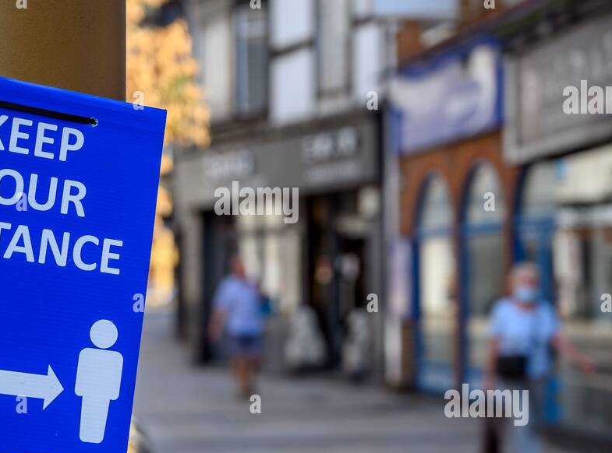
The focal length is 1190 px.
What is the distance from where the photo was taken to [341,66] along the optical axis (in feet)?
63.9

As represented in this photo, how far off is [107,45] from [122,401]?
1.77 feet

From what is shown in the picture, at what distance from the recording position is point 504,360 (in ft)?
31.6

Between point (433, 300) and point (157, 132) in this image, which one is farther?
point (433, 300)

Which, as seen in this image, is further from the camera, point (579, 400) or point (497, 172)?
point (497, 172)

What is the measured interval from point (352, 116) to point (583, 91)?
285 inches

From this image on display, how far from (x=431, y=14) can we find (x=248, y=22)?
7957 millimetres

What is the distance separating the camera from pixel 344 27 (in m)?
19.3

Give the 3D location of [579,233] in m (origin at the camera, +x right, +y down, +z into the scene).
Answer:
(2.81, 0.08, 12.35)

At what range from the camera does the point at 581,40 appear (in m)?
11.9

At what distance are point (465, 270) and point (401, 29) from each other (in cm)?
415

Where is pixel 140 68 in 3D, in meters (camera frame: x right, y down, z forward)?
(-1.03, -0.99, 7.39)

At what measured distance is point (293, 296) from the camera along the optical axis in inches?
836

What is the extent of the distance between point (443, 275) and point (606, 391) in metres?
4.93

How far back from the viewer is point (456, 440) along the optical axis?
12632 mm

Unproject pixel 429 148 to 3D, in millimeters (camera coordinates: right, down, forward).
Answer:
(1714, -1085, 16551)

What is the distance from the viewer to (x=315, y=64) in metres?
20.3

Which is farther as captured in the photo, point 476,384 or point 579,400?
point 476,384

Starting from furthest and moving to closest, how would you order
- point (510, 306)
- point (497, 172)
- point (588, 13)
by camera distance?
point (497, 172) > point (588, 13) > point (510, 306)

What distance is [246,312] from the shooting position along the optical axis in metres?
16.5

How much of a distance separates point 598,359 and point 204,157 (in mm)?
13552

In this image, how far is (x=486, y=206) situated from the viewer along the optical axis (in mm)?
14962

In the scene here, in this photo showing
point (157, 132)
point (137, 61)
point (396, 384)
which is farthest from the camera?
point (396, 384)
